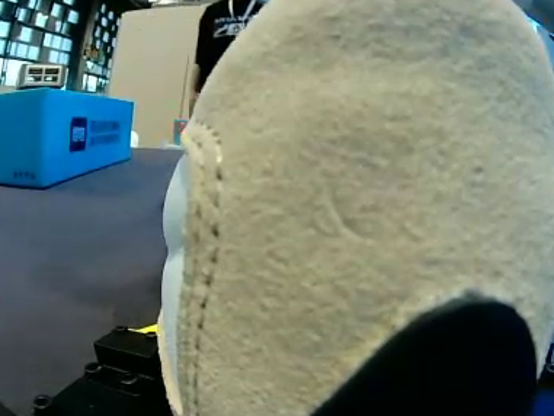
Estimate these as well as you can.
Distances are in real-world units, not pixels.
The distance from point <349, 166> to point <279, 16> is 3 centimeters.
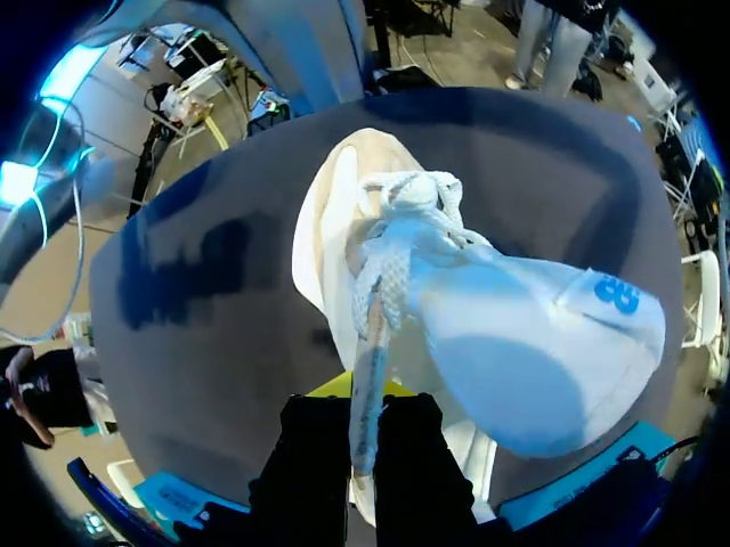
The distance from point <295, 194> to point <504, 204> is 25 centimeters.
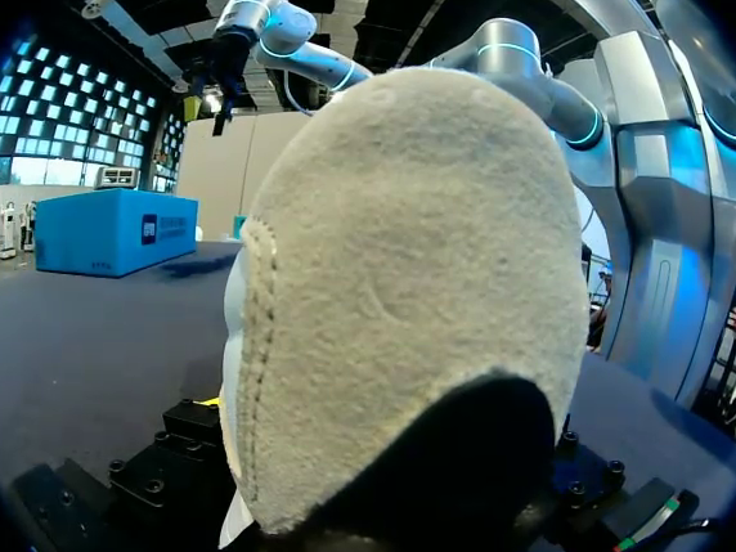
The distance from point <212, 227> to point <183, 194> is 53 centimeters.
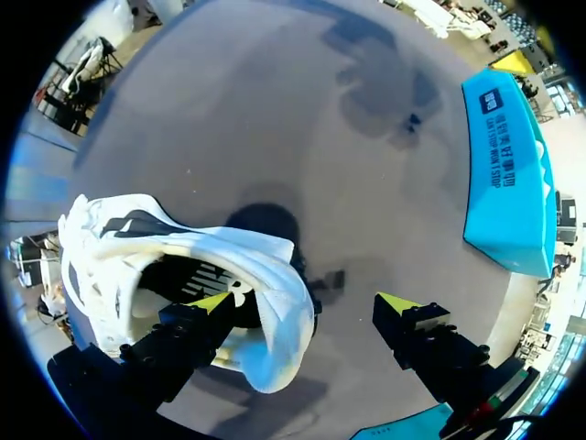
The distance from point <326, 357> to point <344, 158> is 23 centimeters.
